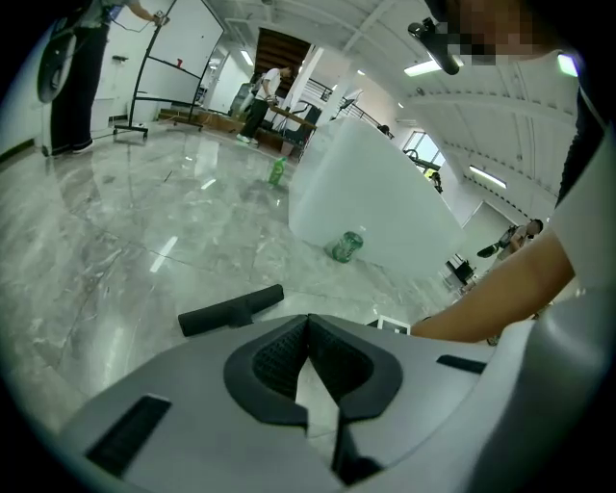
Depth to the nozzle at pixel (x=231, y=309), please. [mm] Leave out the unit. 293
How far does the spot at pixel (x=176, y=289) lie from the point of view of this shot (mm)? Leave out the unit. 288
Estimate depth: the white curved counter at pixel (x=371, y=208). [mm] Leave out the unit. 645
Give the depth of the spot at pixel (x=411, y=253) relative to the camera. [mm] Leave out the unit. 891
